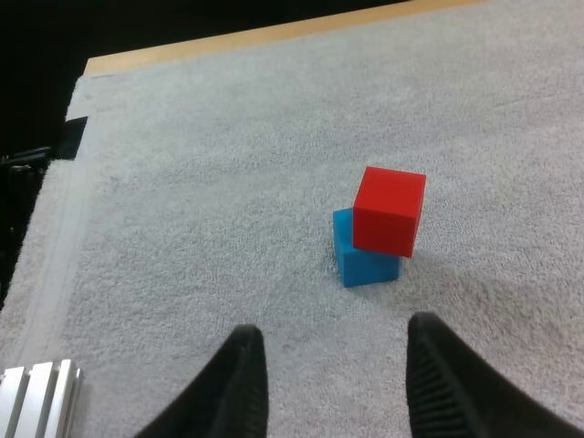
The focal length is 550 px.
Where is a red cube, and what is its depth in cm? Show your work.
Location: (390, 195)
Opposite edges: (380, 252), (393, 170)
Apparent size = sqrt((393 - 380)^2 + (252 - 170)^2) = 83 px
Actual size: about 5.1 cm
Distance = focal length * actual size / apparent size = 550 * 5.1 / 83 = 33.8 cm
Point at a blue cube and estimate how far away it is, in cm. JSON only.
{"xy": [361, 266], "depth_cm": 36.0}
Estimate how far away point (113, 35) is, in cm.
83.4
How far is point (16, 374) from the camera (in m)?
0.342
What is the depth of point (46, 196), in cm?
48.7
